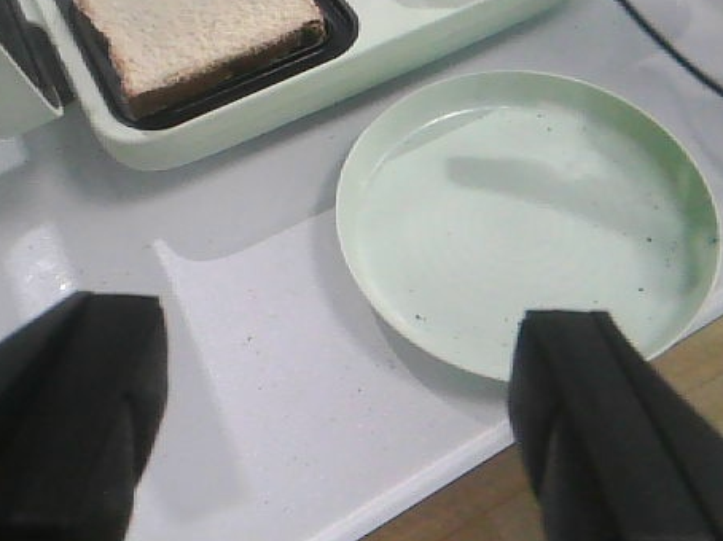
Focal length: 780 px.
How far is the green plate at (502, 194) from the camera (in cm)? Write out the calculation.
Physical size ≈ 18.3 cm
Opposite edges: (344, 251), (707, 191)
Apparent size = √((707 - 344)² + (251 - 191)²) = 368 px
Distance from the camera = focal length · physical size / apparent size = 780 · 18.3 / 368 = 38.8 cm
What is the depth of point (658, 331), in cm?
36.1
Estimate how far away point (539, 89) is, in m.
0.440
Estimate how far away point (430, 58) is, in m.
0.438
